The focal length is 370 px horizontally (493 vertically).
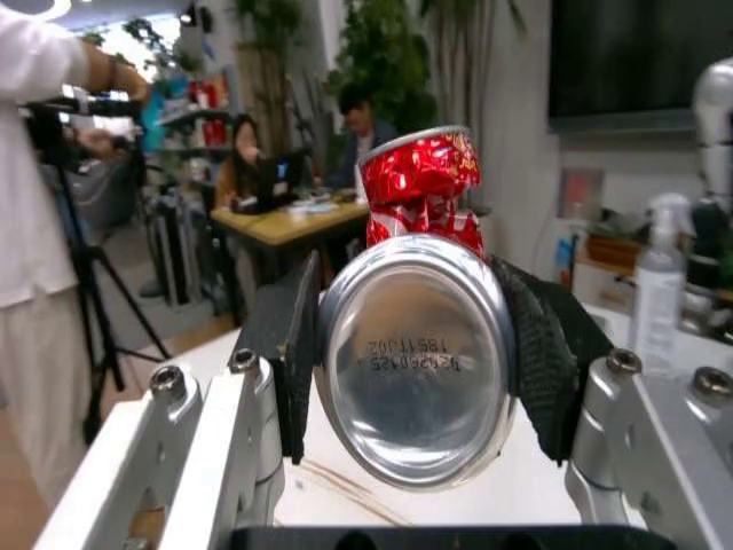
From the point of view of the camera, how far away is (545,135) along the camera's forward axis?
2.37 metres

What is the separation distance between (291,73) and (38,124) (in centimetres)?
285.7

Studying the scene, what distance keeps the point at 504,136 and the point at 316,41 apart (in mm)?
1717

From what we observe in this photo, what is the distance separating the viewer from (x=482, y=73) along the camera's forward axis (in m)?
2.61

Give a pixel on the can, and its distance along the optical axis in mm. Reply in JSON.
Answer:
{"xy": [417, 354], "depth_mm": 111}

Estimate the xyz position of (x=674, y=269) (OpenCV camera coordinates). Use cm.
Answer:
(44.0, -0.7, 51.8)

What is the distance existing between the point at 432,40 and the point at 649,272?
8.534ft

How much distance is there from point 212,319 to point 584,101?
268.3 centimetres

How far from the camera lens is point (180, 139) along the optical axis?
3402mm

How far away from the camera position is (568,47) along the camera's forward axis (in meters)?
2.06

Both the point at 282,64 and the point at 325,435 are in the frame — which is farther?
the point at 282,64

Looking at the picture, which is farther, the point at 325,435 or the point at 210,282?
the point at 210,282

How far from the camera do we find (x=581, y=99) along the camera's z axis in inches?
80.93

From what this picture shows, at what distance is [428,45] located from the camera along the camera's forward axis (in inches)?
110.23

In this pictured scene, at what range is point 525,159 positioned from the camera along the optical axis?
2525mm

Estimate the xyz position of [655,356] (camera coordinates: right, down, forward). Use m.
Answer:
(0.440, 0.090, 0.551)

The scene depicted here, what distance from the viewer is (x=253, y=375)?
0.270ft
